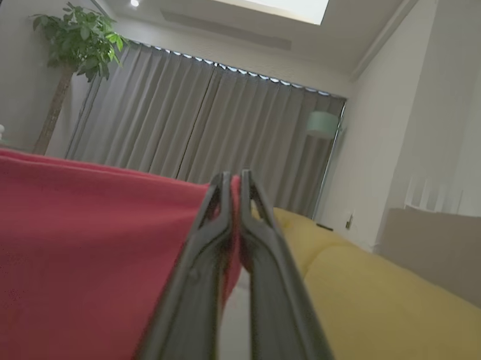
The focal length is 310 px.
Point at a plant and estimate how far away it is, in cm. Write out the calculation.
Position in the image: (86, 42)
Edge pixels: (65, 67), (87, 10)
Span in pixels = √((87 - 65)² + (67 - 10)²) = 61 px
True span ≈ 58.1 cm
Depth = focal length × true span / span in pixels = 310 × 58.1 / 61 = 295.3 cm
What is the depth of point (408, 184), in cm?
141.1
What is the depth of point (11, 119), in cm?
278.2
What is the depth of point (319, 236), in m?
1.49
